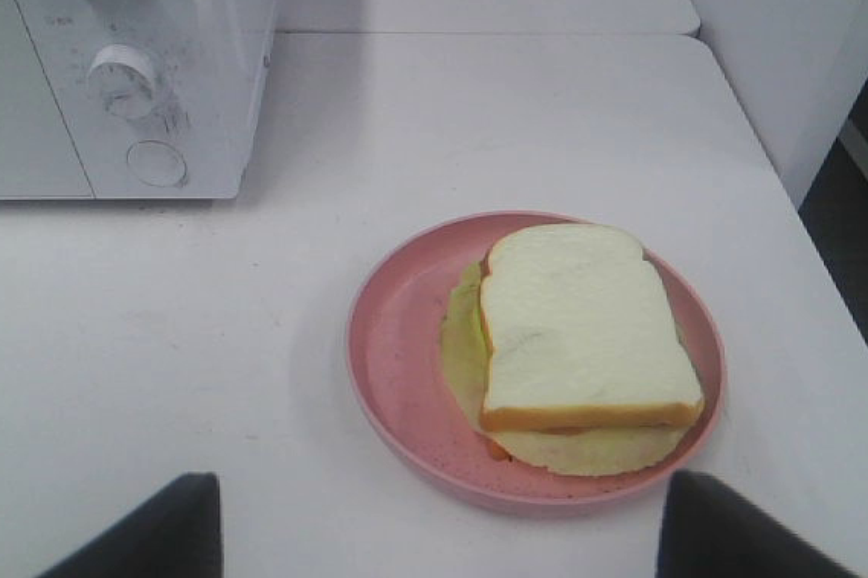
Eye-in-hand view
Q1. Relative to my gripper, is the round pink plate @ (398, 375) on the left or the right?
A1. left

Q2. How far forward, along the gripper's axis, is the round pink plate @ (398, 375) from the tips of the jaws in inches?
A2. 11.9

